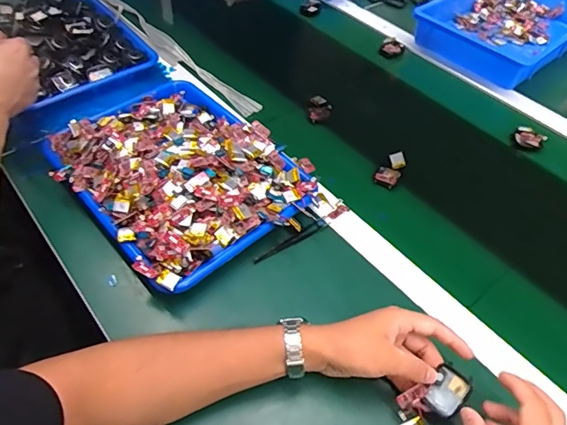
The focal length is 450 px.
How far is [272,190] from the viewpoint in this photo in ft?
1.935

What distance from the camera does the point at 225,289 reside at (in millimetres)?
544

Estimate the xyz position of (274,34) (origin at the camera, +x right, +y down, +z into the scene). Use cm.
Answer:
(-2.7, -56.1, 142.7)

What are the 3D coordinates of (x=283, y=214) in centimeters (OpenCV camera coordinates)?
(0.0, 0.3, 56.6)

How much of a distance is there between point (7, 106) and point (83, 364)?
32.6cm

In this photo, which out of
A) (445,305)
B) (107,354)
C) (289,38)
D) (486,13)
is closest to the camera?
(107,354)

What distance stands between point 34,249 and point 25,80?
0.989 ft

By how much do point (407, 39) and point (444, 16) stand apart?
12.3 centimetres

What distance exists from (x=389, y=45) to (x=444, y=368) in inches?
25.10

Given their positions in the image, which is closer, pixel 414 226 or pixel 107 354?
pixel 107 354

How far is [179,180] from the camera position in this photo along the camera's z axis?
54.4cm

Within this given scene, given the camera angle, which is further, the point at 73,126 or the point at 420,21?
the point at 420,21

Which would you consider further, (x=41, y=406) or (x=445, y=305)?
(x=445, y=305)

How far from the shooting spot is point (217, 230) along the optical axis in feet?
1.732

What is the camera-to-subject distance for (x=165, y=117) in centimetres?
65.5

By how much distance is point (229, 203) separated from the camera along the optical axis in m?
0.532

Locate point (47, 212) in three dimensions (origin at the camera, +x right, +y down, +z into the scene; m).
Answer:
(-0.298, 0.000, 0.573)

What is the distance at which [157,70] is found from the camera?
788mm

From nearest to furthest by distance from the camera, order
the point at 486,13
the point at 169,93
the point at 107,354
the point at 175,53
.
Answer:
the point at 107,354
the point at 169,93
the point at 175,53
the point at 486,13

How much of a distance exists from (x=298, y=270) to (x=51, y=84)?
49.2cm

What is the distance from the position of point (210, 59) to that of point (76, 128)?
0.915 meters

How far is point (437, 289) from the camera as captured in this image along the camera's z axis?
0.548 m

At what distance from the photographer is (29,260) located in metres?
0.733
